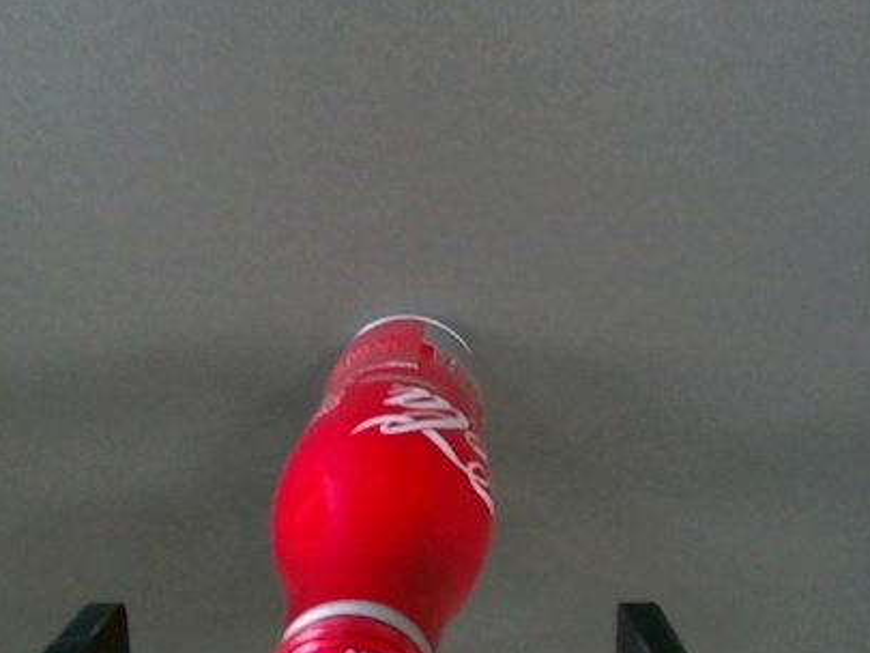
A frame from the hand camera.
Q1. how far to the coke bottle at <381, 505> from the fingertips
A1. 23 mm

